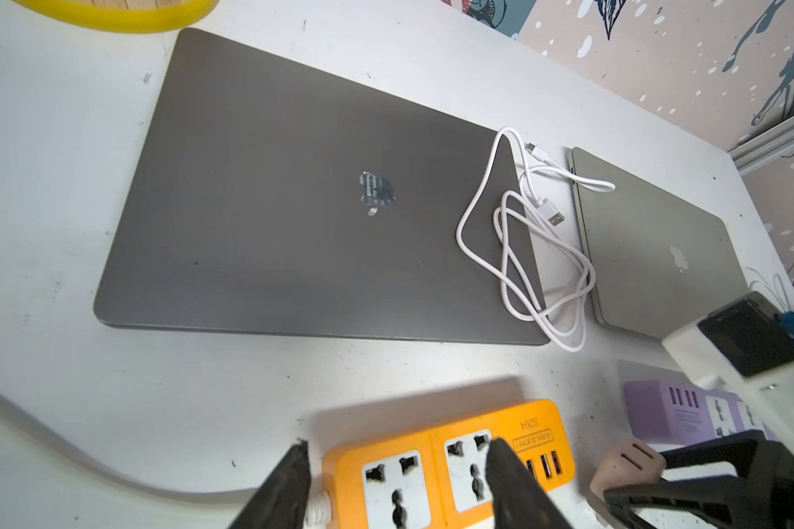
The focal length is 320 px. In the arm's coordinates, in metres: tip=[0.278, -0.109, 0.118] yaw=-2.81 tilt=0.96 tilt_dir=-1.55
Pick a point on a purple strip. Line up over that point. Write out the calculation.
Purple strip: pixel (679, 410)
Spot straight below the gripper: (323, 442)
Offset right in the image: about 0.289 m
Offset up in the image: about 0.018 m
Image right, in the arm's axes = (cos(yaw), sin(yaw)) = (cos(-2.81), sin(-2.81)) = (-0.946, -0.326)
Image up, in the arm's axes = (-sin(yaw), cos(yaw)) = (0.326, -0.946)
Move = offset right * image right + offset up * image up = 0.289 * (-0.946, -0.326) + 0.018 * (0.326, -0.946) = (-0.268, -0.111) m
Target = tip + move = (0.278, -0.109) + (-0.268, -0.111) = (0.010, -0.220) m
Length of the move = sqrt((-0.268)^2 + (-0.111)^2) = 0.290 m
Lined up before moving (within 0.02 m)? 0.290 >= 0.02, so no
